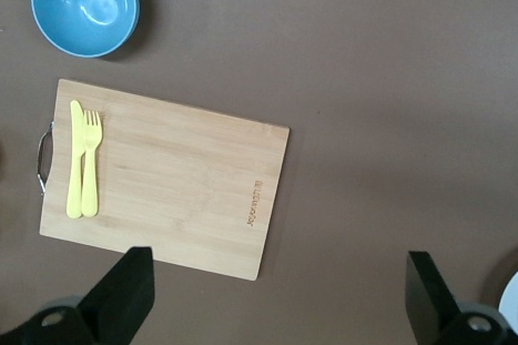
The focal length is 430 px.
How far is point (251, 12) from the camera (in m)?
0.596
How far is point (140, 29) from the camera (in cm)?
59.9
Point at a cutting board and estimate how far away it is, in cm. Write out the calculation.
Position in the image: (189, 174)
Edge pixels: (52, 157), (272, 204)
Apparent span = √((272 - 52)² + (204 - 157)²) = 225 px
Physical span ≈ 32.5 cm
Depth = focal length · physical span / apparent span = 430 · 32.5 / 225 = 62.1 cm
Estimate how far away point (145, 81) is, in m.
0.610
